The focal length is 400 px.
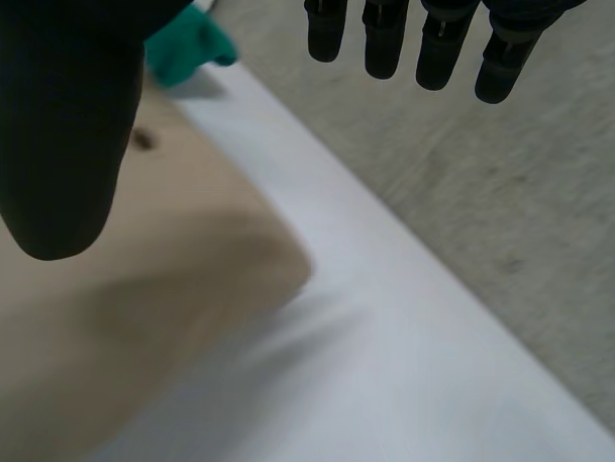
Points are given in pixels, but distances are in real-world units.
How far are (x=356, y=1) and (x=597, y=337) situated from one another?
24.70 inches

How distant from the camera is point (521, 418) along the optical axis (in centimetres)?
39.7

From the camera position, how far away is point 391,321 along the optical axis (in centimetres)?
38.2

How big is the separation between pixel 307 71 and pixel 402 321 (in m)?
0.527

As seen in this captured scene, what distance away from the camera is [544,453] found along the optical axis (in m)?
0.373

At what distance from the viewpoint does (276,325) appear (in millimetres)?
283

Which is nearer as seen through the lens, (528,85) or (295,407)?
(295,407)

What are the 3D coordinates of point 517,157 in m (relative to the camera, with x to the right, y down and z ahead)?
(0.296, -0.104, 0.556)

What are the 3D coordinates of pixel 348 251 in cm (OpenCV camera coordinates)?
(4.6, 2.2, 44.2)

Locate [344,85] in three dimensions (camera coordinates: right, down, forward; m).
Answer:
(0.066, -0.257, 0.697)

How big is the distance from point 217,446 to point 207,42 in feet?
1.331

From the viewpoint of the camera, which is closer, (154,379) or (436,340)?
(154,379)

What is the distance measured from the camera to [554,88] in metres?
0.524

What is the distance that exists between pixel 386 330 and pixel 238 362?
169mm

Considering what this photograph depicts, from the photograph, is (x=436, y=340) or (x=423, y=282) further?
(x=423, y=282)

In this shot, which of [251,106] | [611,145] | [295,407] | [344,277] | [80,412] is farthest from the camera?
[251,106]

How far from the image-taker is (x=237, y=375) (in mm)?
233

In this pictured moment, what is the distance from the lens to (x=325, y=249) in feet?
1.350

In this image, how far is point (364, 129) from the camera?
684mm

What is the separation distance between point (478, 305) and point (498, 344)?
0.077 metres

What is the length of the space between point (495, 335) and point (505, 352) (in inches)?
1.16

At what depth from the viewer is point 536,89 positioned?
21.11 inches

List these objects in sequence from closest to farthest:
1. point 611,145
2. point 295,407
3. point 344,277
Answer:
point 295,407 → point 344,277 → point 611,145
